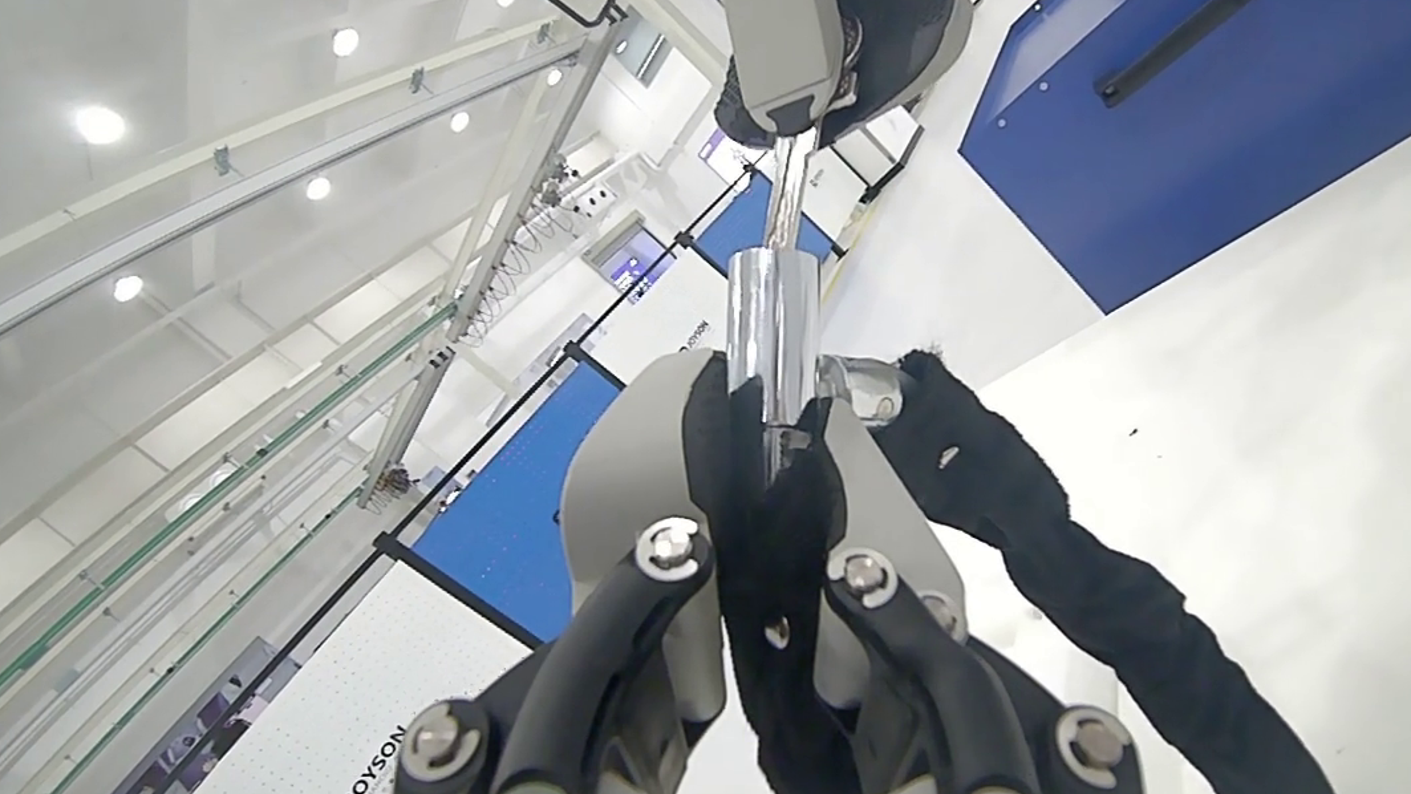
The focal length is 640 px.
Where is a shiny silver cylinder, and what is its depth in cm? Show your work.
Pixel: (770, 298)
Edge pixels: (773, 248), (773, 478)
Span in the image = 478 - 248 = 230 px
True span ≈ 4.5 cm
Depth = focal length × true span / span in the image = 640 × 4.5 / 230 = 12.5 cm
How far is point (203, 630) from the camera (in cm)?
461.1
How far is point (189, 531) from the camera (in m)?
4.678
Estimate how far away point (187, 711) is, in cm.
422.7
